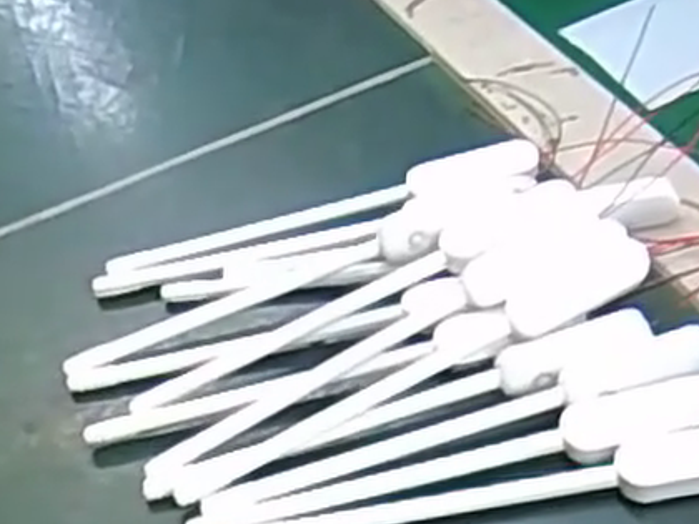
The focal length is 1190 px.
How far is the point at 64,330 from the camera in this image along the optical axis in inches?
15.20

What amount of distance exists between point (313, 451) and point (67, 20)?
0.26 m

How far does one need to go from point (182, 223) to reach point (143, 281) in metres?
0.03

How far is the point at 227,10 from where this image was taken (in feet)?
1.63

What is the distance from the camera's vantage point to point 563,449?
322mm

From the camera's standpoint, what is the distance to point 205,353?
0.36 metres

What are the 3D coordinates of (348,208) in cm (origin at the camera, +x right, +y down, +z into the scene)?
(0.0, -1.8, 39.1)

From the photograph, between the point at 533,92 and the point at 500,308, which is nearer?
the point at 500,308

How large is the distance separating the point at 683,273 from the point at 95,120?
0.23m

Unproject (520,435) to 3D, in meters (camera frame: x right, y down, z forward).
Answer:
(0.046, 0.046, 0.327)

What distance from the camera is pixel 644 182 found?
0.37m

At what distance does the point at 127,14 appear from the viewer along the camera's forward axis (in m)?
0.50

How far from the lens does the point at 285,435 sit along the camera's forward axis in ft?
1.10

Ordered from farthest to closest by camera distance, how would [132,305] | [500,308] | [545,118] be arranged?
[545,118], [132,305], [500,308]

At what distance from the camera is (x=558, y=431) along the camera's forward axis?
12.77 inches

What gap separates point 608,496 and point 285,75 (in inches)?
8.38

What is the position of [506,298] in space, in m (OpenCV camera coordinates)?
(0.045, 0.010, 0.346)

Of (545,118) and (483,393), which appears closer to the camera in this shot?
(483,393)

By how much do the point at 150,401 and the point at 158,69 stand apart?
165 mm

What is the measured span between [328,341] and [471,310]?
0.142 feet

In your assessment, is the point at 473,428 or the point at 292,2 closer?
the point at 473,428

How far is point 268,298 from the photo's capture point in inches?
14.68

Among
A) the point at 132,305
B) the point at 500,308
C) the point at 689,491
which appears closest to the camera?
the point at 689,491
